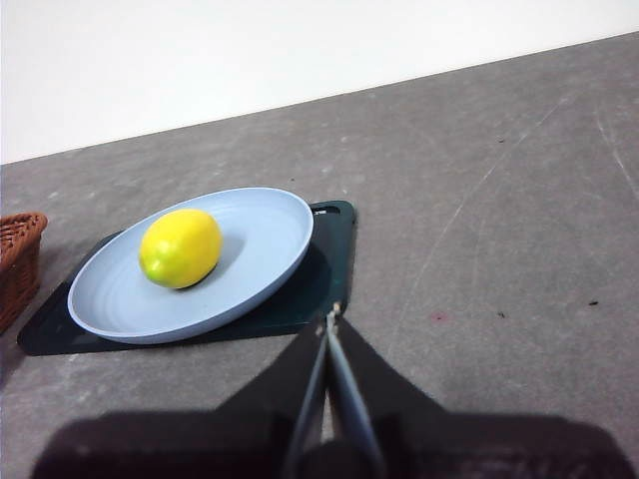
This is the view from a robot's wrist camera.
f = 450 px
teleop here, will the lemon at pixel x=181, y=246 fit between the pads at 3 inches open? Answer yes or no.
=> yes
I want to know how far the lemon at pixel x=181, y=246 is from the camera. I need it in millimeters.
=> 330 millimeters, roughly.
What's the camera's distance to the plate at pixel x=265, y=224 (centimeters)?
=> About 40.6 centimeters.
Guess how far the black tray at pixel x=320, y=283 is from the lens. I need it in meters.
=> Maybe 0.330 meters.
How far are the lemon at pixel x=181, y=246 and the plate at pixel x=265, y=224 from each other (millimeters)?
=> approx 93 millimeters
